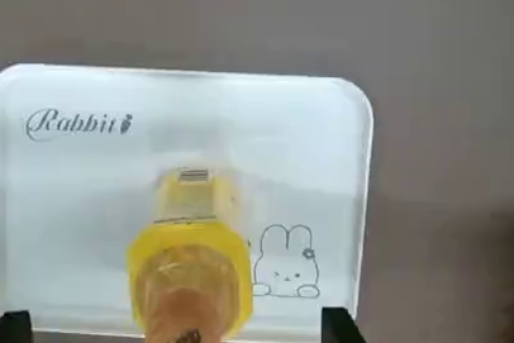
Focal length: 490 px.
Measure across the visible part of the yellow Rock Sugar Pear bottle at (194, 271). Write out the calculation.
Real span ≈ 5.9 cm
Opposite edges: (129, 279), (251, 266)
Span in pixels = √((251 - 129)² + (279 - 266)²) = 123 px
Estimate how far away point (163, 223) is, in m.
0.245
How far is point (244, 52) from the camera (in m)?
0.387
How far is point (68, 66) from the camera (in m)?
0.391
